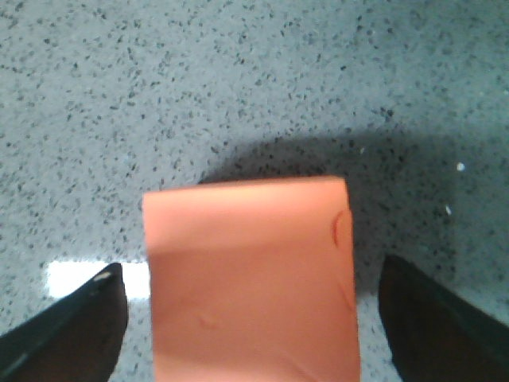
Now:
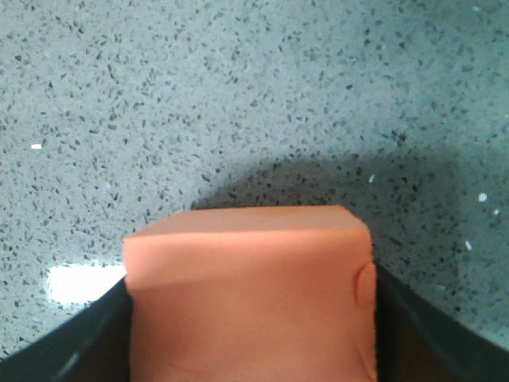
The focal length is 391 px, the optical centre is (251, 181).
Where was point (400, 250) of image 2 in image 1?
[387, 214]
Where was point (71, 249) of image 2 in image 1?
[92, 215]
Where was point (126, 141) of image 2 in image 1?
[143, 116]
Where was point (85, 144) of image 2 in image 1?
[106, 119]
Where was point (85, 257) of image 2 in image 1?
[105, 222]
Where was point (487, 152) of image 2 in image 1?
[465, 126]
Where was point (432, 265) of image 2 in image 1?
[416, 228]
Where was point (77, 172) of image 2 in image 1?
[99, 144]
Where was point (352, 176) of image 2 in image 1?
[345, 148]
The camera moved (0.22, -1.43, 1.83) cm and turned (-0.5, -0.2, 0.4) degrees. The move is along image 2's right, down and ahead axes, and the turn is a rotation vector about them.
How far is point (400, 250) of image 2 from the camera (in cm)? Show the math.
Same point in image 1: (387, 214)
Lens distortion: small
Without the rotation = (387, 214) rotated by (0.5, 0.2, -0.4) degrees = (389, 210)
Disparity in y = 210 − 250 = -40 px
Pixels from centre = 210 − 181 = 29 px
Depth = (focal length × move down − pixels from centre × move ahead) ÷ disparity = (391 × (-1.43) − 29 × 1.83) ÷ (-40) = (-559.13 − 53.07) ÷ (-40) = -612.2 ÷ (-40) = 15.3 cm
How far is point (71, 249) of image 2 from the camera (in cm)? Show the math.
Same point in image 1: (92, 215)
Lens distortion: small
Without the rotation = (92, 215) rotated by (0.5, 0.2, -0.4) degrees = (94, 213)
Disparity in y = 213 − 249 = -36 px
Pixels from centre = 213 − 181 = 32 px
Depth = (focal length × move down − pixels from centre × move ahead) ÷ disparity = (391 × (-1.43) − 32 × 1.83) ÷ (-36) = (-559.13 − 58.56) ÷ (-36) = -617.69 ÷ (-36) = 17.2 cm
